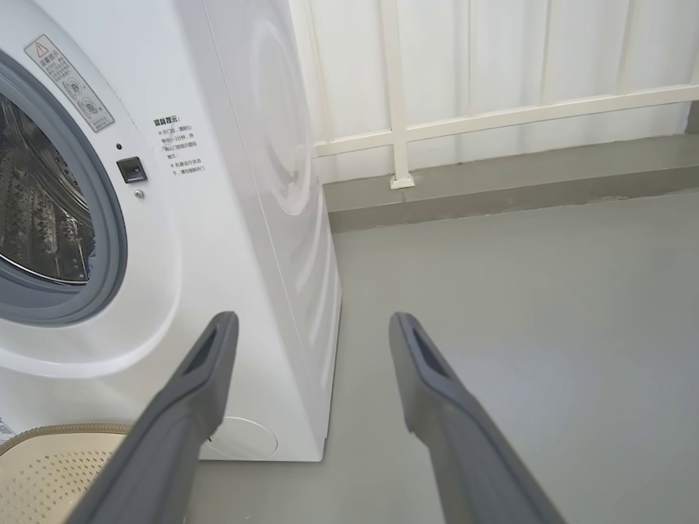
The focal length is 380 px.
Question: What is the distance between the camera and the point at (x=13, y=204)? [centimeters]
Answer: 48.9 cm

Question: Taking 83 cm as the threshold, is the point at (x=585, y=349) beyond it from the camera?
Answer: no

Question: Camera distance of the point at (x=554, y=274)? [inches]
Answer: 32.2 in

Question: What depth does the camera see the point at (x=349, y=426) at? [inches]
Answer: 23.2 in

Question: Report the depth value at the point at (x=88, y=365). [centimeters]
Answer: 45.9 cm

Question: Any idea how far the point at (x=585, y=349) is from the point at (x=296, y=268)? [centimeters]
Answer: 48.9 cm

